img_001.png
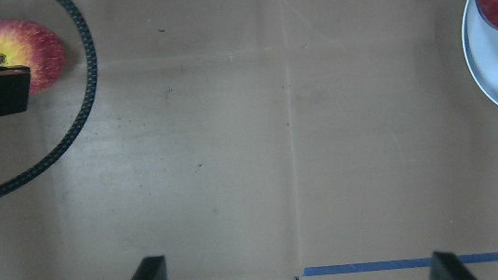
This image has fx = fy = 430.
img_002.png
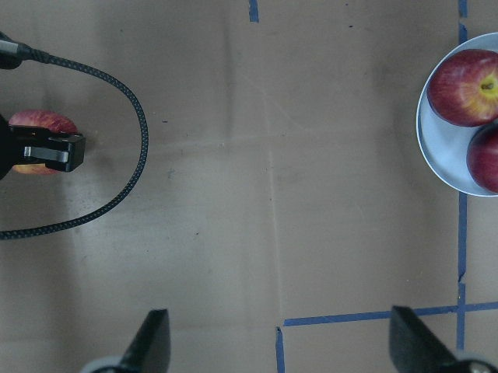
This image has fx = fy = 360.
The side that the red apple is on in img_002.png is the right.
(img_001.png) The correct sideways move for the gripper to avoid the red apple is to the right.
